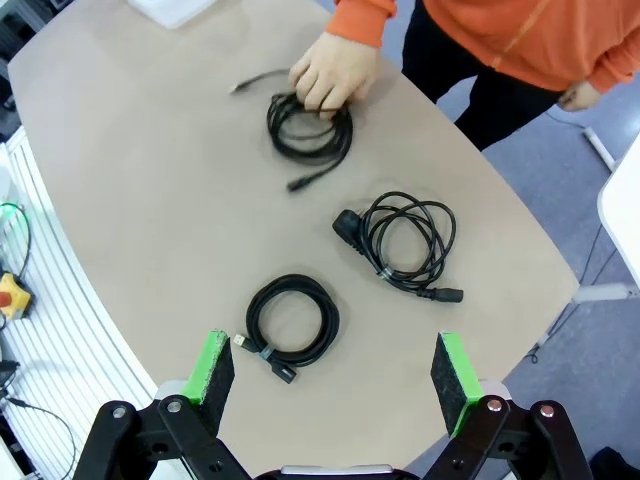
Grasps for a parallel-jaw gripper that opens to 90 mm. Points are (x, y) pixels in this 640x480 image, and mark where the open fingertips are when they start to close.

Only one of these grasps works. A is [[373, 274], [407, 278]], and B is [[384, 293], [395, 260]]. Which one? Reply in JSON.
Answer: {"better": "B", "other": "finger_hits_object"}

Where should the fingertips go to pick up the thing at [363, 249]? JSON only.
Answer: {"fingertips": [[380, 290], [395, 260]]}

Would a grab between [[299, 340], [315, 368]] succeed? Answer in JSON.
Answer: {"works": true}

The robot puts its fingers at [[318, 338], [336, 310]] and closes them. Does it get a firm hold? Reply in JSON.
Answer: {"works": false, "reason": "too_narrow"}

